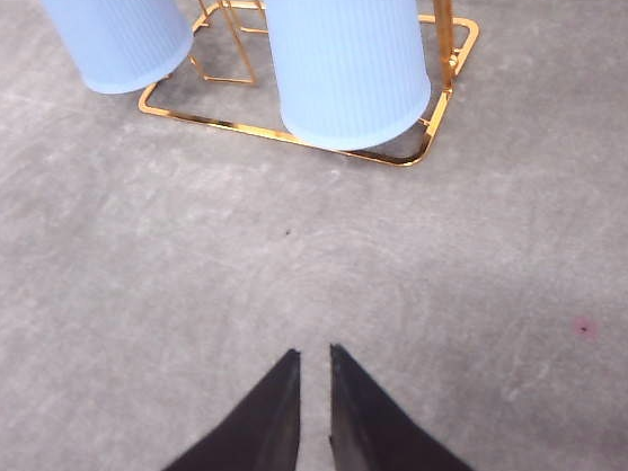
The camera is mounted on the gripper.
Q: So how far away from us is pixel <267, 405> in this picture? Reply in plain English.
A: The depth of pixel <267, 405> is 9 centimeters.
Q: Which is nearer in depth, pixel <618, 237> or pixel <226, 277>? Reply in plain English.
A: Between pixel <618, 237> and pixel <226, 277>, the one more in the foreground is pixel <618, 237>.
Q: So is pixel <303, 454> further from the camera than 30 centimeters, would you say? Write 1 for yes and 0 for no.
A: 0
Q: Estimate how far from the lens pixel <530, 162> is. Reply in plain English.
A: Relative to the camera, pixel <530, 162> sits at a depth of 28 centimeters.
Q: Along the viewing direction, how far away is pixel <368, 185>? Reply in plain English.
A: The camera sees pixel <368, 185> at a depth of 30 centimeters.
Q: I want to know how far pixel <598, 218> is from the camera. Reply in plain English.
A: From the look of it, pixel <598, 218> is 25 centimeters from the camera.
